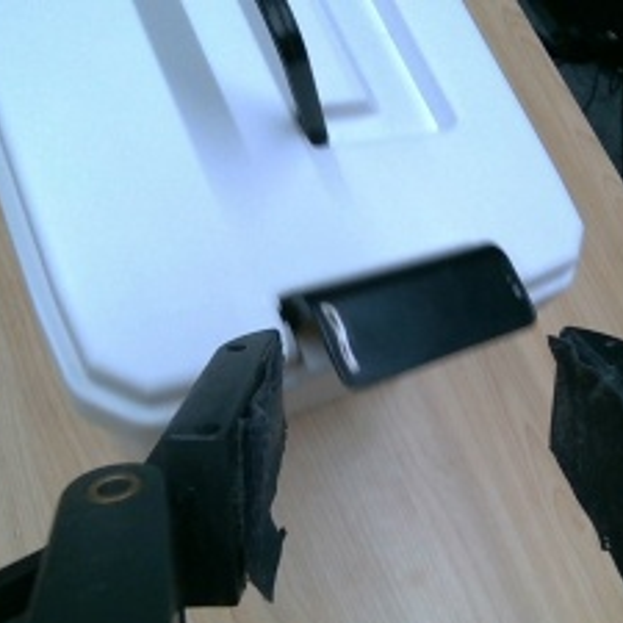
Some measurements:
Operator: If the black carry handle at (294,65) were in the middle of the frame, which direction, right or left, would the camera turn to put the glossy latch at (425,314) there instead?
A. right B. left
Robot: A.
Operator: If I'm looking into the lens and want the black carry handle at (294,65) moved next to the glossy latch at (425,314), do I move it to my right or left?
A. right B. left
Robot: B.
